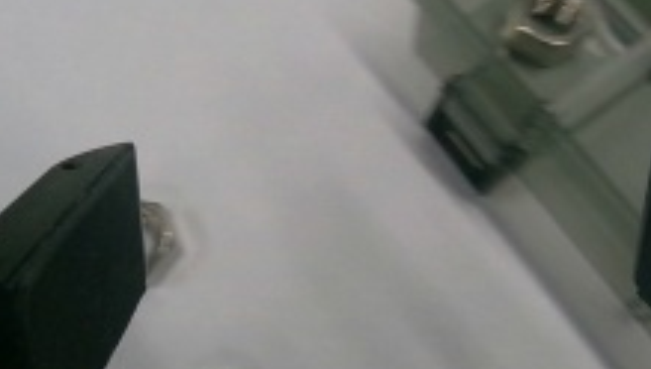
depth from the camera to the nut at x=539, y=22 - 7 in
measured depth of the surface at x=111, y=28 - 8 in
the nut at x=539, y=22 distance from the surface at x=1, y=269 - 7 in
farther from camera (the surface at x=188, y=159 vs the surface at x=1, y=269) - the surface at x=188, y=159
